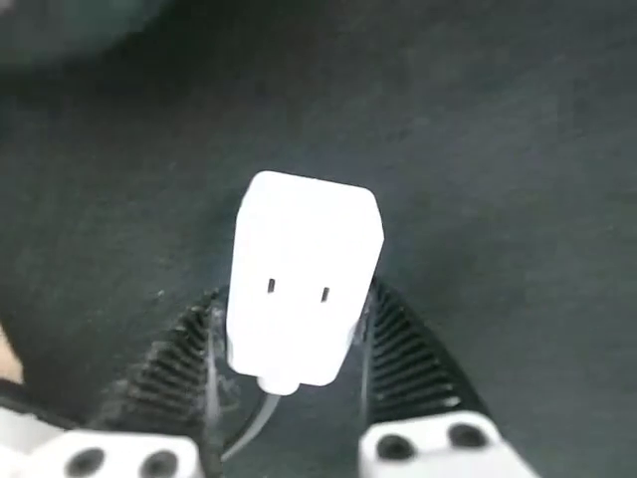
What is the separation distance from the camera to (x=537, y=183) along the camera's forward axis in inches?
5.32

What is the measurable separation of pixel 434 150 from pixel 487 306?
0.057 meters

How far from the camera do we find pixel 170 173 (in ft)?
0.403

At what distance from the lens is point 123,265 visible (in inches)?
5.16

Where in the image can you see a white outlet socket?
[304,264]

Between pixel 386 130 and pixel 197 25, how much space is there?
0.055 m

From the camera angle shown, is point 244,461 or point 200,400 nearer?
point 200,400

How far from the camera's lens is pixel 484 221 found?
138 mm

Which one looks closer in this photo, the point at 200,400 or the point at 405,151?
the point at 200,400

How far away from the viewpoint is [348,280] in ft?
0.347

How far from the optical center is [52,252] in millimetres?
128

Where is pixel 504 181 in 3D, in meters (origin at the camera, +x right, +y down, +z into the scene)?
(0.056, -0.015, 0.134)

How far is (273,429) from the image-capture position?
15.9cm

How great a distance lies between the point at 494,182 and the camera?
0.134m

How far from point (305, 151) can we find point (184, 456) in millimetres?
80

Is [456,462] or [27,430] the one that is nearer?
[456,462]

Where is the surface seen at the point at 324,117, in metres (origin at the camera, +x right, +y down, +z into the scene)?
(0.003, -0.031, 0.122)

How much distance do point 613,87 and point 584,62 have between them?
1.2 centimetres

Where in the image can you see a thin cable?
(250,428)
